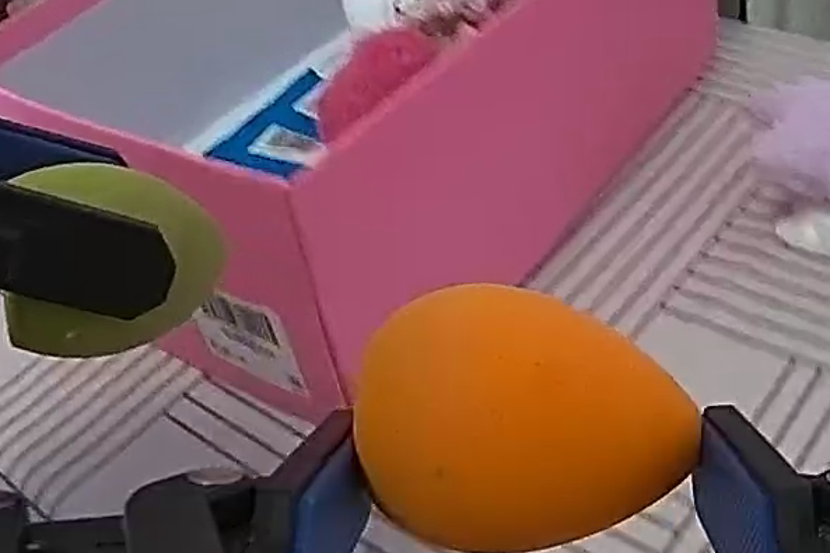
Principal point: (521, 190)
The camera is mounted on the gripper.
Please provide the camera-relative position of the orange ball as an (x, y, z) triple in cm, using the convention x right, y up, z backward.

(-0.2, -2.7, -12.9)

